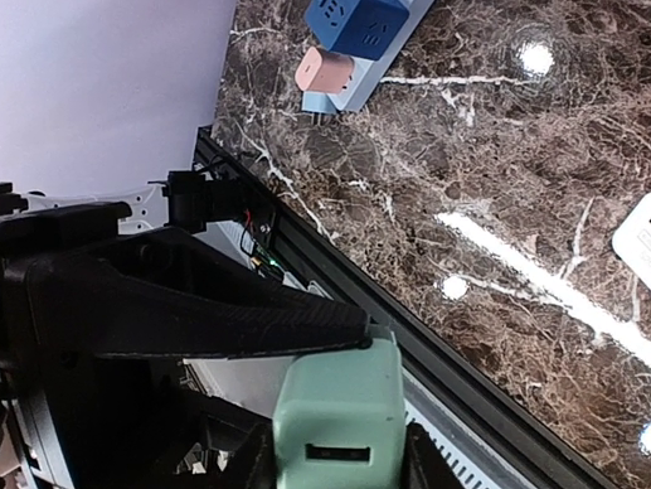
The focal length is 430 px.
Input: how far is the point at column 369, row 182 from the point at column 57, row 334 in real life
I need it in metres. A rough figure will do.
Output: approx. 0.38 m
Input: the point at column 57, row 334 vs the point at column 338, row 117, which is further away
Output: the point at column 338, row 117
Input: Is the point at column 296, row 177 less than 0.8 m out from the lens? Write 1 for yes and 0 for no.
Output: 1
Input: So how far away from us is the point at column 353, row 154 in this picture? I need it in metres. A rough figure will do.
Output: approx. 0.46 m
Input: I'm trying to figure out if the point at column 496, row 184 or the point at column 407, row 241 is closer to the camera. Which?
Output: the point at column 496, row 184
